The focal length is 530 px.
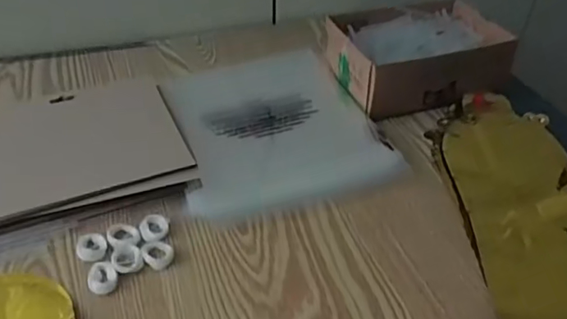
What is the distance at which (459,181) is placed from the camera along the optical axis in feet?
1.701

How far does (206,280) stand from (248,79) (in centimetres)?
28.6

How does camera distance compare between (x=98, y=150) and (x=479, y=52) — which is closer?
(x=98, y=150)

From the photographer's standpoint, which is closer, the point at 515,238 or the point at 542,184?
the point at 515,238

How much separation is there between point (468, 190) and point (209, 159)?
253 millimetres

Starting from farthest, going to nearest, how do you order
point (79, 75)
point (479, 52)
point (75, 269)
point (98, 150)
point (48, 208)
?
point (79, 75) > point (479, 52) > point (98, 150) > point (48, 208) > point (75, 269)

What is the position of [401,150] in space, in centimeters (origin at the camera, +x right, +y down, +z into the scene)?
(12.4, -0.9, 55.9)

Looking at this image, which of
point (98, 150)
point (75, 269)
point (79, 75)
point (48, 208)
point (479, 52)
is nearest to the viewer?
point (75, 269)

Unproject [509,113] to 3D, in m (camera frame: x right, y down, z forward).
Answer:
(0.250, -0.051, 0.587)

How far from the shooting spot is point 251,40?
722 millimetres

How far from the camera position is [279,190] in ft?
1.659

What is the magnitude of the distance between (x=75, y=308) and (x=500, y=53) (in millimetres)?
495

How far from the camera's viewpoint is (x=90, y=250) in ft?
1.450

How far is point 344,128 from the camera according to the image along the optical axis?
0.571m

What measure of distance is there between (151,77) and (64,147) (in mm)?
131

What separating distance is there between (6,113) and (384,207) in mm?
417

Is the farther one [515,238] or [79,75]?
[79,75]

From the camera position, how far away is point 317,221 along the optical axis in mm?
479

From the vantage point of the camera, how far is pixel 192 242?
0.456 m

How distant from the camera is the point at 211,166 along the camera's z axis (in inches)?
20.50

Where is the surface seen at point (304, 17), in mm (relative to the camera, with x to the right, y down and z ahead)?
(30, -208, 780)

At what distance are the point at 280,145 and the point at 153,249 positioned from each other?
17.7cm

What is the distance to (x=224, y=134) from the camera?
21.95 inches
